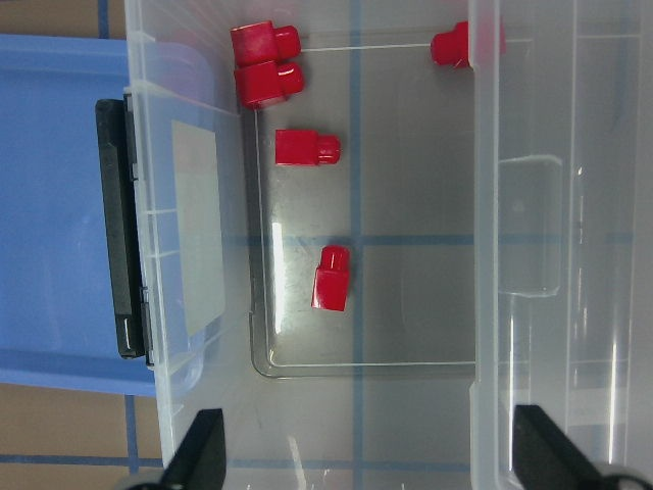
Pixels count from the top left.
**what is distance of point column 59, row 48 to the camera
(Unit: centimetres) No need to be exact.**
44

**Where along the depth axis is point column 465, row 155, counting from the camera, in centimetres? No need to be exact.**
44

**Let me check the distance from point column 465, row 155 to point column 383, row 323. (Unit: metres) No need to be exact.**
0.18

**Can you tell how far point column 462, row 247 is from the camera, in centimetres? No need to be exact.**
45

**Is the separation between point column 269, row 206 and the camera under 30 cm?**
No.

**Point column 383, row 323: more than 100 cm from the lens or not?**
No.

